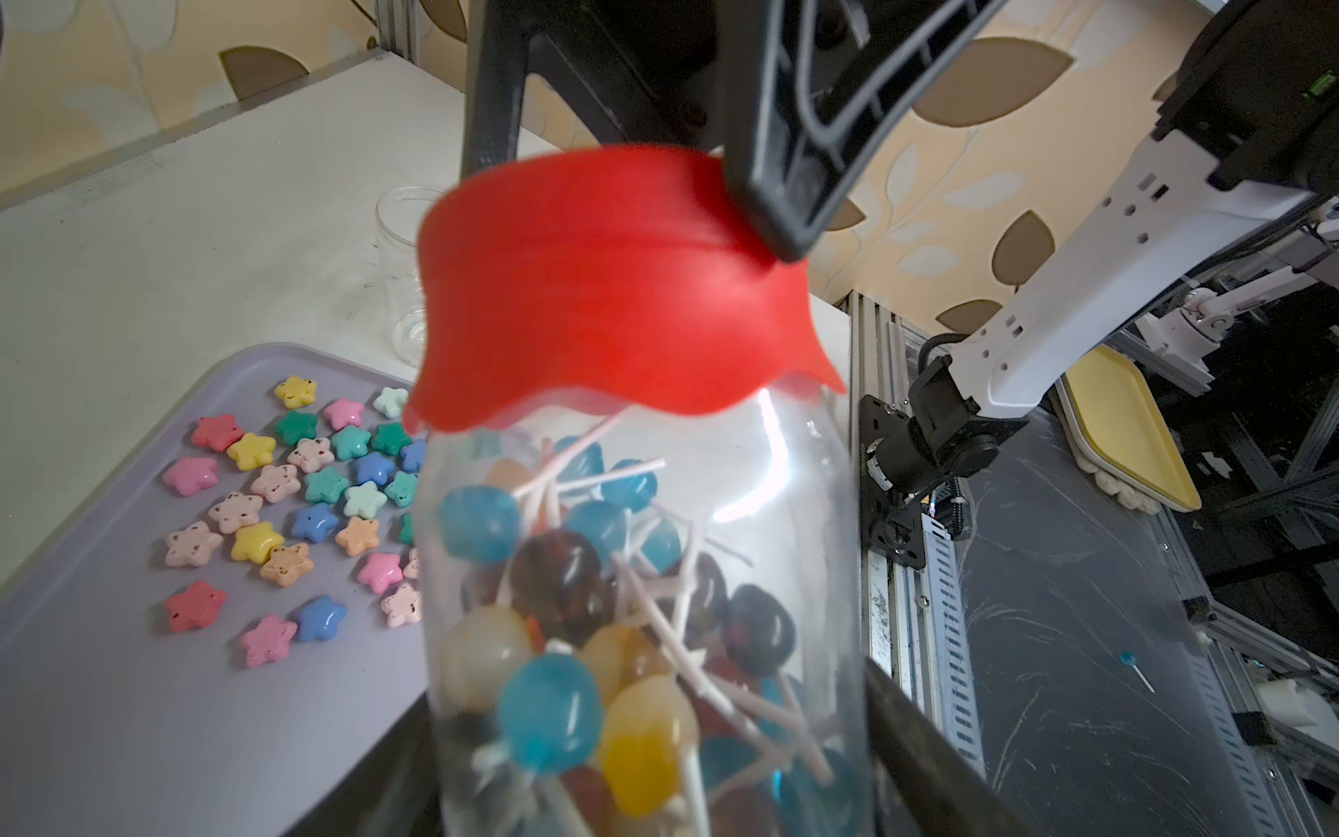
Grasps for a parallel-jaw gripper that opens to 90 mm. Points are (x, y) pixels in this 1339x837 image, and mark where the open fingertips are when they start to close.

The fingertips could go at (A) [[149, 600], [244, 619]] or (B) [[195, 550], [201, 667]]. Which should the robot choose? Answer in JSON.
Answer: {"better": "A", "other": "blocked"}

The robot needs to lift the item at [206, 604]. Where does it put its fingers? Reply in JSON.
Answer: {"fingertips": [[141, 597], [253, 617]]}

